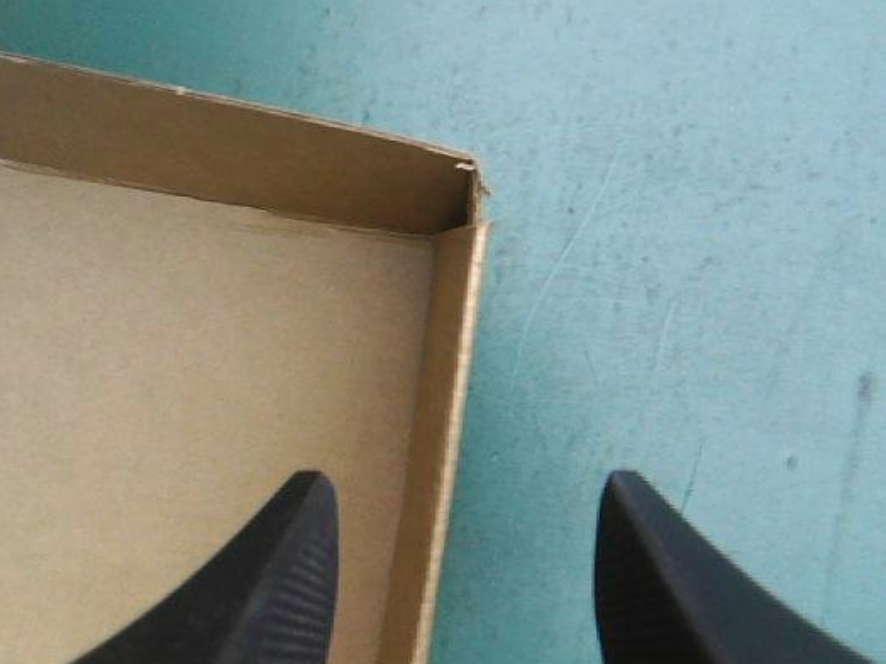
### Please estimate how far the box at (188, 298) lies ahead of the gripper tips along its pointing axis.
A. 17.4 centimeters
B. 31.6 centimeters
A.

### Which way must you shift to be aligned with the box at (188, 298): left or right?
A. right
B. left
B.

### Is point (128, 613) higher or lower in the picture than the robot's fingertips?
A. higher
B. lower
B.

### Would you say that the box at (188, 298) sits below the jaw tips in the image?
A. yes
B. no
B.

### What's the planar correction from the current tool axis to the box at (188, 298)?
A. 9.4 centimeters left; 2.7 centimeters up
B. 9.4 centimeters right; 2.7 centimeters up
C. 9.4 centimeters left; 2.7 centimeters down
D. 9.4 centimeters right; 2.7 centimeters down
C.

